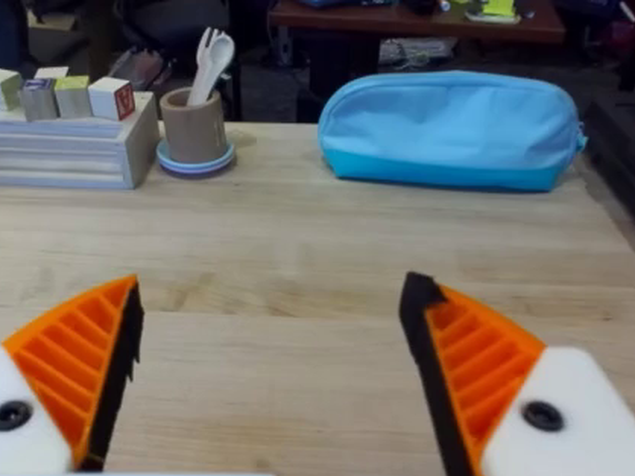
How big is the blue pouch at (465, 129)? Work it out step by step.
Real size ≈ 23.7 cm
Edges: (319, 123), (582, 135)
Apparent size = √((582 − 319)² + (135 − 123)²) = 263 px
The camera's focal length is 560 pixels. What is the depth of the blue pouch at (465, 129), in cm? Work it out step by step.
Depth = focal length × real size / apparent size = 560 × 23.7 / 263 = 50.5 cm
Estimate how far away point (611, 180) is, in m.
0.517
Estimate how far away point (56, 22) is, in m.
2.613
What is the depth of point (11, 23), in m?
1.806
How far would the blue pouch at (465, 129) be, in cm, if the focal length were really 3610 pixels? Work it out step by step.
Depth = focal length × real size / apparent size = 3610 × 23.7 / 263 = 325.3 cm
